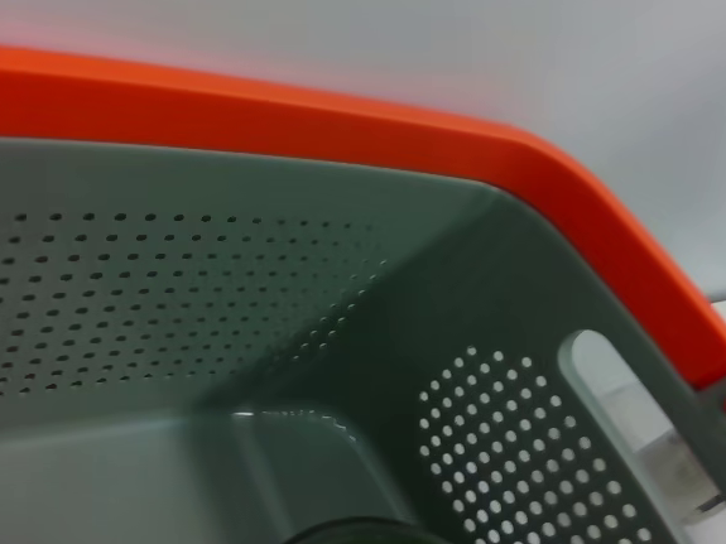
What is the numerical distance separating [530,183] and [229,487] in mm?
193

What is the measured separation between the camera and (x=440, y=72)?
0.28m

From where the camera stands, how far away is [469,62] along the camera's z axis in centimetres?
28.5

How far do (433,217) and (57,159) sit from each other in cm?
15.6

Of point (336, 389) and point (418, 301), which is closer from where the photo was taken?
point (418, 301)

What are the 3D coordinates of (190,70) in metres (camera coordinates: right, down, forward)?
(-0.051, -0.059, 0.225)

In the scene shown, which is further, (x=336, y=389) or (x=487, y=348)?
(x=336, y=389)

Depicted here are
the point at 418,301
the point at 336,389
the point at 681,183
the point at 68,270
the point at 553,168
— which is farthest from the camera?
the point at 681,183

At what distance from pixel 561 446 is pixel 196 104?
8.26 inches

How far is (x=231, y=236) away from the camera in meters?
0.28

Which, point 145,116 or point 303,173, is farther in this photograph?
point 303,173

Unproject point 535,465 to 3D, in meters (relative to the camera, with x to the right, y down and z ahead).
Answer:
(0.075, 0.085, 0.339)

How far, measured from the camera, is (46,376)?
301mm

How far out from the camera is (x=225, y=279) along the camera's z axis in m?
0.30

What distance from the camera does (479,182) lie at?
0.31 metres

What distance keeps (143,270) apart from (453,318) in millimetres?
146

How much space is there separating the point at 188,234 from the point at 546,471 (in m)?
0.18

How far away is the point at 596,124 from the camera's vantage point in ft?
1.21

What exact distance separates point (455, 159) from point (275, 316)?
0.10 metres

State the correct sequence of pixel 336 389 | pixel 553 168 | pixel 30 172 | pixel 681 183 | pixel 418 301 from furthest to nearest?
pixel 681 183 → pixel 336 389 → pixel 418 301 → pixel 553 168 → pixel 30 172

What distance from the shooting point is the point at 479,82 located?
0.30 m

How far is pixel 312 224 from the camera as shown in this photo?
0.29 metres

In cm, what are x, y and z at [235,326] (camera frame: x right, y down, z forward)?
(-5.5, 2.3, 32.9)
